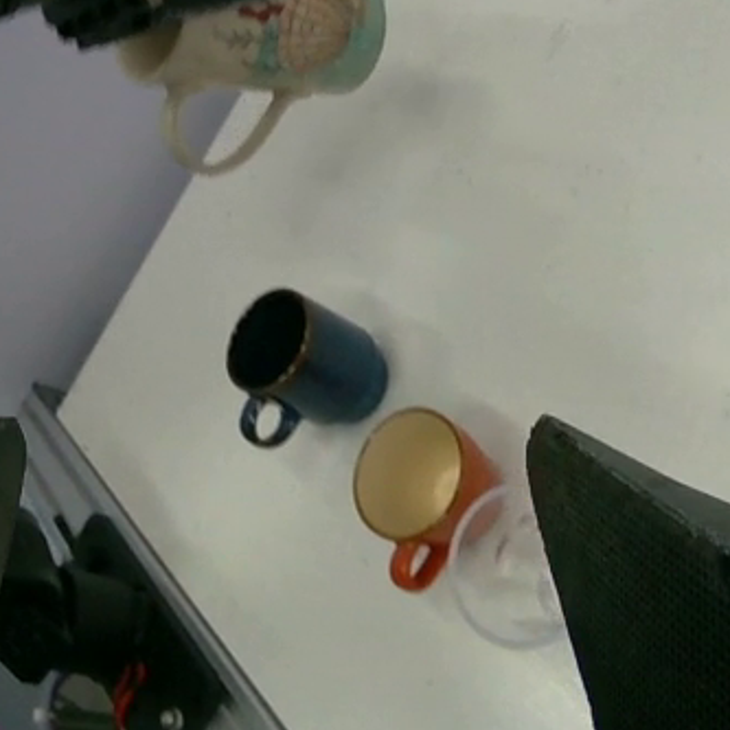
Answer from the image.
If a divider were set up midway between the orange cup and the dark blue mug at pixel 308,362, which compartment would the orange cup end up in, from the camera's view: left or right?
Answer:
right
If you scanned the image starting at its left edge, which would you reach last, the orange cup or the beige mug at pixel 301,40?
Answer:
the orange cup
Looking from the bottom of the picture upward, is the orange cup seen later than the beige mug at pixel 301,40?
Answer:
no
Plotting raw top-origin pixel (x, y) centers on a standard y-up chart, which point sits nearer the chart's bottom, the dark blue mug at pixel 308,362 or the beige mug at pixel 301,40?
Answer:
the beige mug
